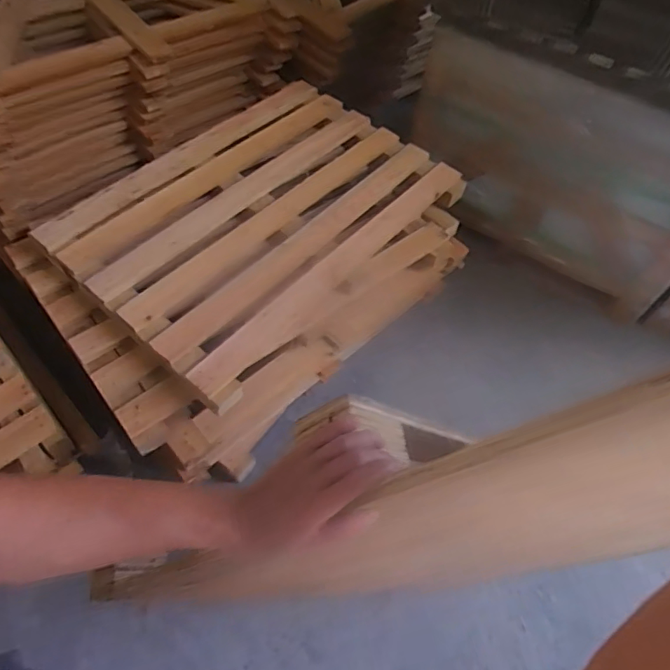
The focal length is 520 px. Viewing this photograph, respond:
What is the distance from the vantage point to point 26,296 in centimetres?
185.1

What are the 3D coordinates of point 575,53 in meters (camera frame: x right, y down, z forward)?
(0.676, -0.792, 1.465)

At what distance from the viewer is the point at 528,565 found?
114.7 centimetres

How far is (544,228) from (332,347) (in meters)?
0.976

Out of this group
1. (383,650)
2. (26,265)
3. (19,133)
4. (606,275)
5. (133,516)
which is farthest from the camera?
(606,275)

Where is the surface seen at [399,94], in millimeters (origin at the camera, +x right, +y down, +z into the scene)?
(326, -1208, 2621)

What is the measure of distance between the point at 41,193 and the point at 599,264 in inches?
76.04

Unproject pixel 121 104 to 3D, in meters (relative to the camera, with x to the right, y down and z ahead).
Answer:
(-0.718, -0.777, 1.752)

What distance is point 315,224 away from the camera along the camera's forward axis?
1481 mm

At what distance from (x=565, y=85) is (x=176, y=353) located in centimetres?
136.3

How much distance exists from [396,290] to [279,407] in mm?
500

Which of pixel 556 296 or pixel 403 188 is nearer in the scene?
pixel 403 188

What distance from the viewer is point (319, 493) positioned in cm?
46.2

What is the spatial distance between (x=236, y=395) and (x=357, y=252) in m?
0.545

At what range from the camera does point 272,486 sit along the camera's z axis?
1.576 ft

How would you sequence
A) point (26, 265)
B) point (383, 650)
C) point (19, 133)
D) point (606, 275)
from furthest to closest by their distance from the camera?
point (606, 275)
point (19, 133)
point (26, 265)
point (383, 650)

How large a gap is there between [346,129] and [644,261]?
3.584 feet

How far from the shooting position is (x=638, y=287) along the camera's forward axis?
1810 millimetres

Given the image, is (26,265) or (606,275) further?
(606,275)

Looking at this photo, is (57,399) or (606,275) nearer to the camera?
(57,399)

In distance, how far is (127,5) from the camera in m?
1.878

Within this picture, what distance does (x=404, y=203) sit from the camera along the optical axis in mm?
1536

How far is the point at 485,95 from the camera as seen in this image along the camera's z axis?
1721 mm
